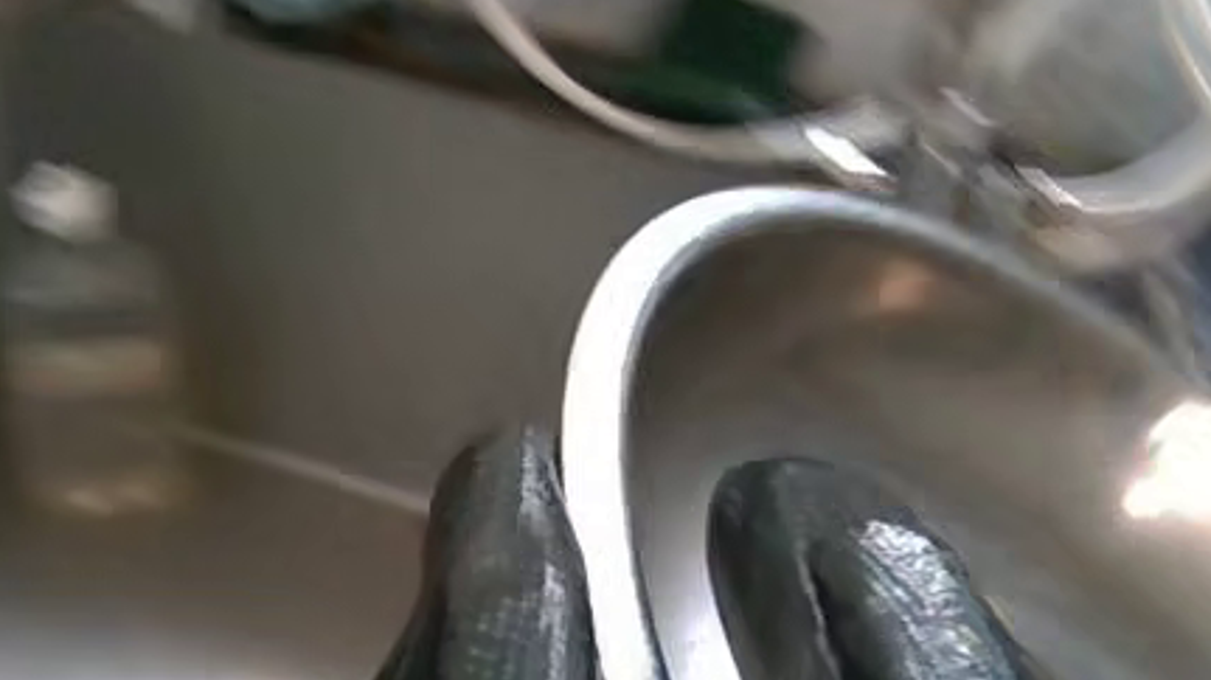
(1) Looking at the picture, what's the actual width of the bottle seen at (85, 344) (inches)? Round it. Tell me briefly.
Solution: Width-wise, the bottle seen at (85, 344) comes in at 3 in.
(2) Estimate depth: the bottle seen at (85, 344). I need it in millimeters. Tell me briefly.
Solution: The camera is separated from the bottle seen at (85, 344) by 509 mm.
